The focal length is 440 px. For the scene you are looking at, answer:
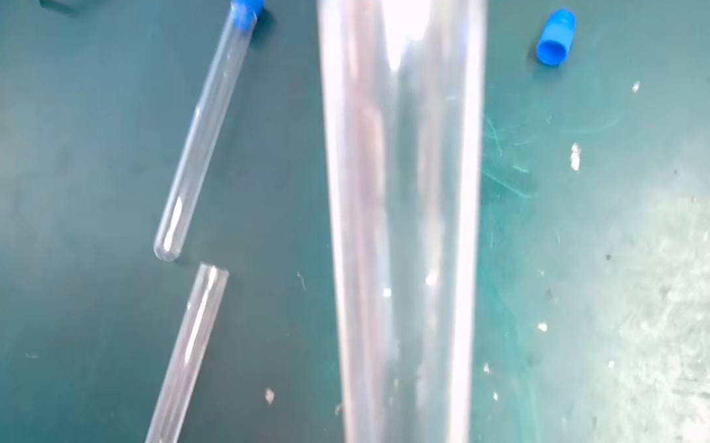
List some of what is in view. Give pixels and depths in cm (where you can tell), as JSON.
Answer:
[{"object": "bare tube", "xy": [172, 420], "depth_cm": 23.7}, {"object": "slim clear test tube", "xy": [401, 243]}, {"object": "capped tube", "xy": [208, 120], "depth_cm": 28.1}]

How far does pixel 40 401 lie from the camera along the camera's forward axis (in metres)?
0.268

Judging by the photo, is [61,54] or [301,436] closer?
[301,436]

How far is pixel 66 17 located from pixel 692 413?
43.4cm

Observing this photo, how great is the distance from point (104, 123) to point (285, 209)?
144 millimetres

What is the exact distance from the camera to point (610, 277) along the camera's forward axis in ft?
0.603

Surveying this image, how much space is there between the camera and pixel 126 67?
0.315 m

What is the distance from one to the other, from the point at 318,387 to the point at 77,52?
0.274 meters

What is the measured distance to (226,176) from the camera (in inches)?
10.50

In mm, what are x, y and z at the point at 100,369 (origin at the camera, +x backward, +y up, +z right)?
(-260, -79, -140)

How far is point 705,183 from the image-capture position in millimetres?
181

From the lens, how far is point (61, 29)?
0.345 meters

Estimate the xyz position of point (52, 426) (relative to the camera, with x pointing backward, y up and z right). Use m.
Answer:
(-0.261, -0.109, -0.168)

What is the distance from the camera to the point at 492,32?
0.771ft

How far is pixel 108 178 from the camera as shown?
0.970ft

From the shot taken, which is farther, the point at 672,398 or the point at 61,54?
the point at 61,54

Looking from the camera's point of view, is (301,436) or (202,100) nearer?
(301,436)

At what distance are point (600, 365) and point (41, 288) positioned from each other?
316 mm
